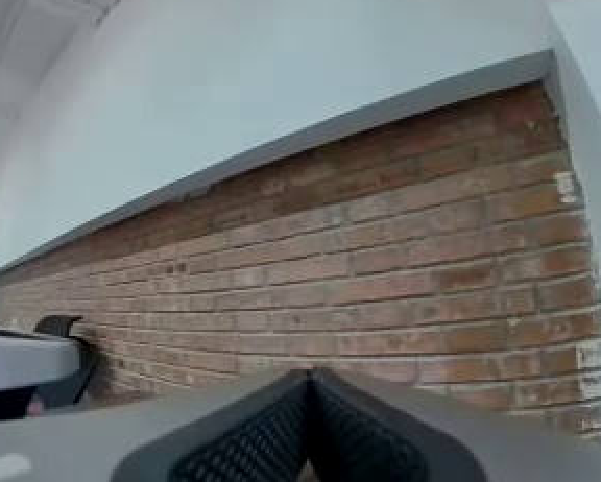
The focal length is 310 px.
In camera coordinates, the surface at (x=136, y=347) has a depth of 43.4 in.
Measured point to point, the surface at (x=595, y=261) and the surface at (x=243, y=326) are 31.5 in apart.
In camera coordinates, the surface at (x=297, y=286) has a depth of 29.5 in.
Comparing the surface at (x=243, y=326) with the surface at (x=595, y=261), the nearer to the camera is the surface at (x=595, y=261).
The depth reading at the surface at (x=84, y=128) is 50.2 in.
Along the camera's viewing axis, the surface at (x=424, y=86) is 19.1 in out.
